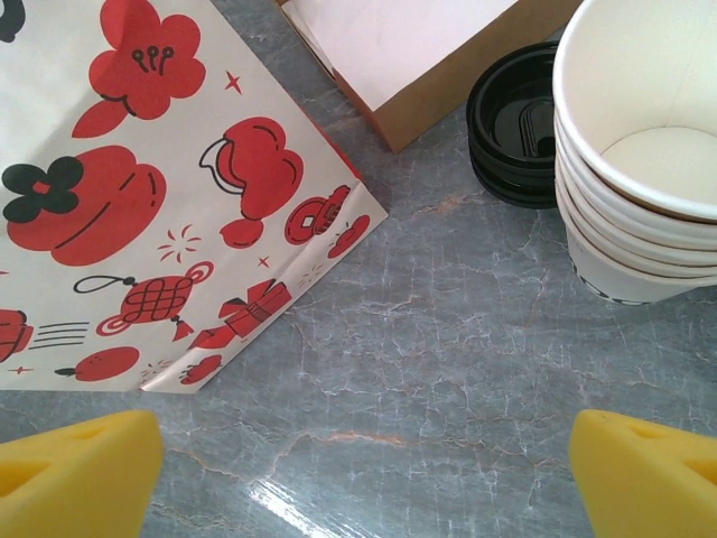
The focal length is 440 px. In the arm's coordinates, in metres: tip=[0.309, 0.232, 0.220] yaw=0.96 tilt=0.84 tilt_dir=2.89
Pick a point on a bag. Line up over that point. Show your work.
Bag: at (134, 191)
Spot straight below the gripper: (483, 416)
Error right in the picture: about -0.113 m
Error up in the picture: about 0.092 m
Picture right, in the arm's axes = (cos(yaw), sin(yaw)) = (cos(0.96), sin(0.96)) = (0.574, 0.819)
Picture up, in the arm's axes = (-sin(yaw), cos(yaw)) = (-0.819, 0.574)
Move = error right * picture right + error up * picture up = -0.113 * (0.574, 0.819) + 0.092 * (-0.819, 0.574) = (-0.140, -0.040) m
Goal = tip + move = (0.309, 0.232) + (-0.140, -0.040) = (0.169, 0.192) m
Length of the move = sqrt((-0.140)^2 + (-0.040)^2) = 0.146 m
Lined up to begin with (within 0.02 m)? 0.146 >= 0.02, so no
